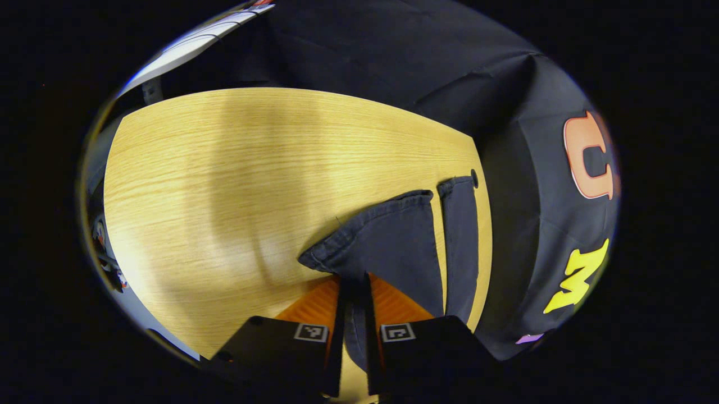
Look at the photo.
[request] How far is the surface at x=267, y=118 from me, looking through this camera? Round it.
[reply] Seen from the camera, the surface at x=267, y=118 lies at a depth of 0.12 m.
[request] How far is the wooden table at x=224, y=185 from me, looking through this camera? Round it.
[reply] From where the picture was taken, the wooden table at x=224, y=185 is about 0.10 m away.
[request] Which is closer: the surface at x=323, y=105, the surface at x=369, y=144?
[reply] Of the two, the surface at x=323, y=105 and the surface at x=369, y=144, the one nearest the camera is the surface at x=323, y=105.
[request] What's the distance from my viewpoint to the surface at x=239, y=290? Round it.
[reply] The camera sees the surface at x=239, y=290 at a depth of 0.09 m.
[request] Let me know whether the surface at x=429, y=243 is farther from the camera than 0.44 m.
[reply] no
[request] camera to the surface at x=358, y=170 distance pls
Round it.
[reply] From the viewpoint of this photo, the surface at x=358, y=170 is 0.16 m away.
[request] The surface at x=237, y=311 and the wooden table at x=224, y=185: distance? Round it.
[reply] distance from the surface at x=237, y=311 to the wooden table at x=224, y=185 is roughly 0.10 m
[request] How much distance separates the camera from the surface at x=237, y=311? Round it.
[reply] The surface at x=237, y=311 sits 0.09 m from the camera.
